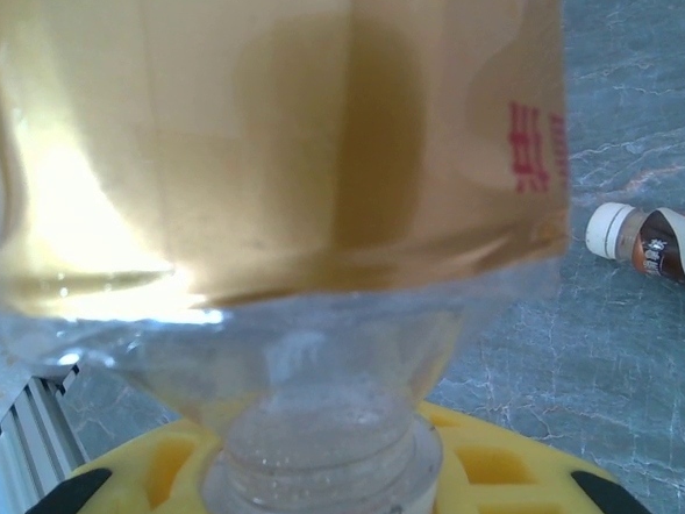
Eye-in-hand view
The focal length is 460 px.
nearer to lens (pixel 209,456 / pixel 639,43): pixel 209,456
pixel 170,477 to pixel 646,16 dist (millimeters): 425
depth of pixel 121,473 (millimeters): 62
